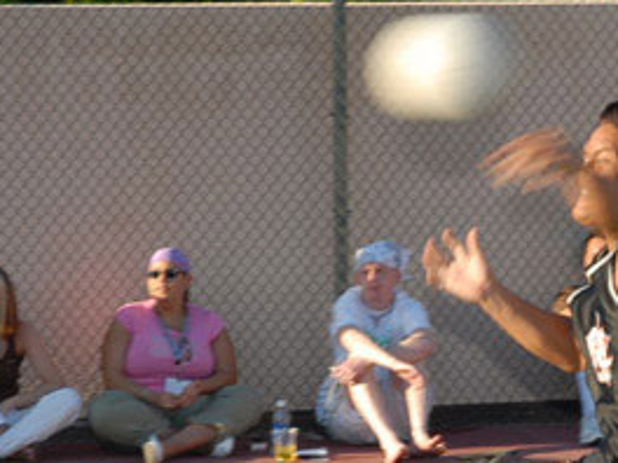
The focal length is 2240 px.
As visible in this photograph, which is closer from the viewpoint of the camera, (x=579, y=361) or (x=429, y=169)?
(x=579, y=361)

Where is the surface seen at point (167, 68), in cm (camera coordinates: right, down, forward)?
(-83, -96, 1337)

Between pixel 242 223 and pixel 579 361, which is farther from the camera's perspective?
pixel 242 223

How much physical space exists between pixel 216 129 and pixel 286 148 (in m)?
0.43

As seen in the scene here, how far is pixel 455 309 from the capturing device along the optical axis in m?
13.6

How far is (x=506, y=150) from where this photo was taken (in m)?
5.44

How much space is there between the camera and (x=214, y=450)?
41.5 feet

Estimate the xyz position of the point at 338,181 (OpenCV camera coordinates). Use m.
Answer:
(0.17, -0.30, 13.29)

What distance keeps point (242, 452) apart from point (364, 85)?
2.34 metres

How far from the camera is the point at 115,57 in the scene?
43.8 feet

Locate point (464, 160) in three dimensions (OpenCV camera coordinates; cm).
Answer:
(95, -44, 1365)

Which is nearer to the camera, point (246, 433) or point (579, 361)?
point (579, 361)

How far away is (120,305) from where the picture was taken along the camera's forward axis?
13.3 metres

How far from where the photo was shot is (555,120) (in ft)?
44.9

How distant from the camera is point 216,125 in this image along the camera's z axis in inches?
528

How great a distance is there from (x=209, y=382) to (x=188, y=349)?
0.22m

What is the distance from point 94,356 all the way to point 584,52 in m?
3.49

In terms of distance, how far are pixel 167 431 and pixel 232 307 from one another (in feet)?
3.66

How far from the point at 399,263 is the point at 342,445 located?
1.21 meters

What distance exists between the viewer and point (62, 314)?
13.3 meters

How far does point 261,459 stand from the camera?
12.6 meters
